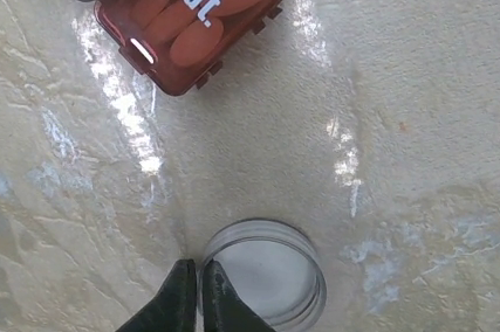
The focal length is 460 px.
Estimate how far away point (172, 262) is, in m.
0.155
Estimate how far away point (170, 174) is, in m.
0.141
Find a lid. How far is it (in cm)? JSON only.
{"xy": [267, 257], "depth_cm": 14.7}
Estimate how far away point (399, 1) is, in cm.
11.8
